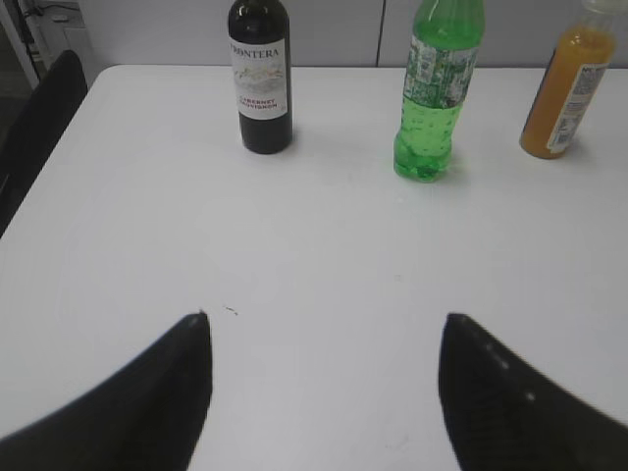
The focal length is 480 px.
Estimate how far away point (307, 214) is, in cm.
48.4
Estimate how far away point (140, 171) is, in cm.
52.3
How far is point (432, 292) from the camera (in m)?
0.419
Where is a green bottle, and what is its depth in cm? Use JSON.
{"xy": [447, 29], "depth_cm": 40.1}
